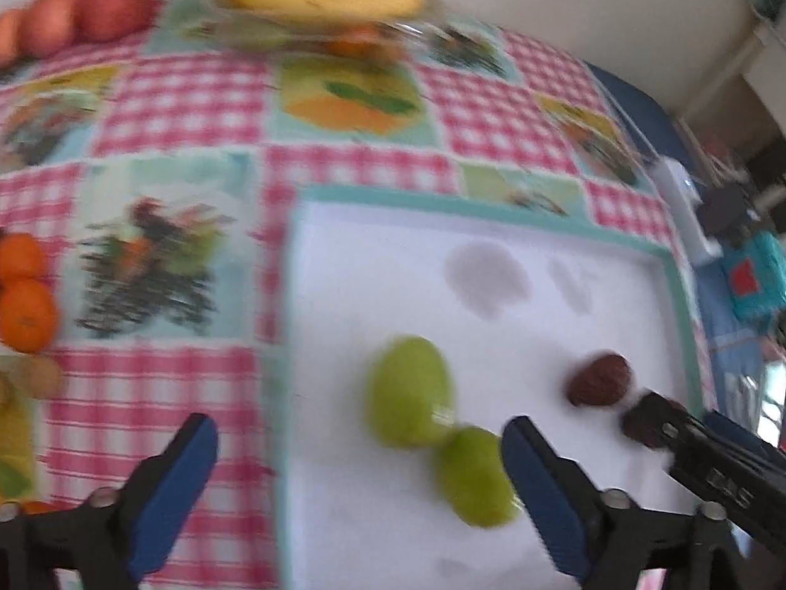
In a mirror-image copy of the picture, is the smooth green pear-shaped fruit at (410,392) farther left than the dark fruit at (602,381)?
No.
Held up as a printed transparency and seen from its reverse side, which side of the dark fruit at (602,381) would the smooth green pear-shaped fruit at (410,392) be on, left or right?
Right.
